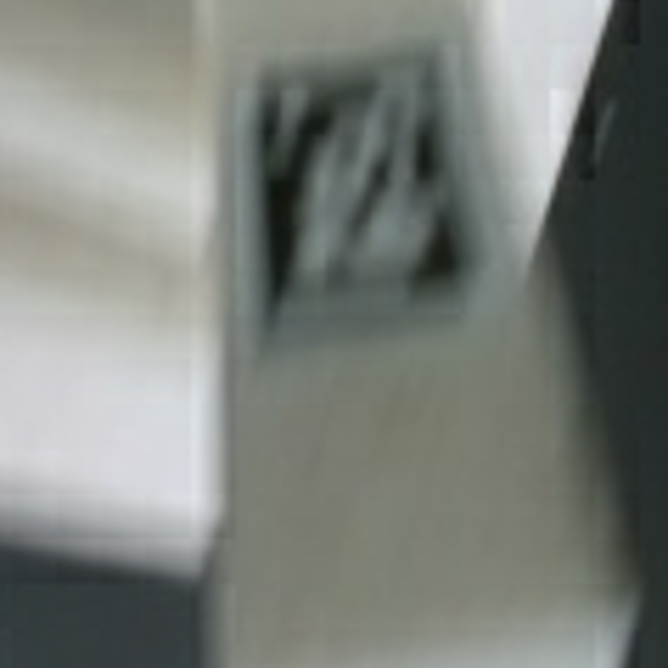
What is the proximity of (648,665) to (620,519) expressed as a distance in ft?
0.095

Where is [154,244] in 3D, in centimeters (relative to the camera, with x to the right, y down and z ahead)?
(-3.0, -0.8, 14.5)

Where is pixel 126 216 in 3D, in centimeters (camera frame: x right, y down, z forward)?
(-3.4, -1.1, 14.3)

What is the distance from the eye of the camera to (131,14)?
14.2cm

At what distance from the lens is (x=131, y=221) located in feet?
0.471

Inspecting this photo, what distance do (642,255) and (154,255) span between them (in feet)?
0.349

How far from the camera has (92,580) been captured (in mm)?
179

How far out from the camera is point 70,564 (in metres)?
0.177

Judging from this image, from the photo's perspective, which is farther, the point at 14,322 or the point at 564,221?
the point at 564,221

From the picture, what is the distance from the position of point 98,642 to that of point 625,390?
11.8cm

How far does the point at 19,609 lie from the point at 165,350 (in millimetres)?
57

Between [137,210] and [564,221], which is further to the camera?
[564,221]

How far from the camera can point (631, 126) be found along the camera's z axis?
182 millimetres

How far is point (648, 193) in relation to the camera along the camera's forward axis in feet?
0.617

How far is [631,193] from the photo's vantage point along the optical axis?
0.613 feet

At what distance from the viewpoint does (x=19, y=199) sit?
0.138 m

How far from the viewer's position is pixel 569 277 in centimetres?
18.9

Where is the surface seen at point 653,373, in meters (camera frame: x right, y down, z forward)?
(0.071, 0.005, 0.202)

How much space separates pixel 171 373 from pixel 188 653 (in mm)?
59
